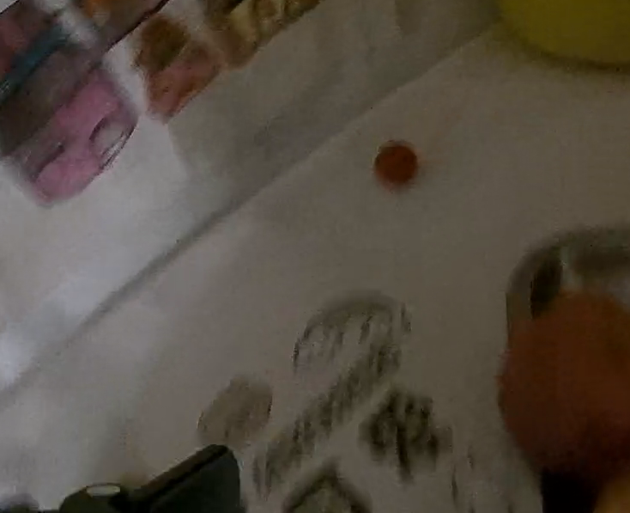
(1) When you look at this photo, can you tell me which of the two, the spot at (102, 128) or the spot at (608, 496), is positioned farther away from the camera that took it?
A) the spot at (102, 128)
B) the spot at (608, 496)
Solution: A)
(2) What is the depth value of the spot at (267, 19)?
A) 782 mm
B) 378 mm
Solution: B)
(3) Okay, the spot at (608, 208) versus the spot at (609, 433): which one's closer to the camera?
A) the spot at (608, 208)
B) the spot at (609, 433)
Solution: B)
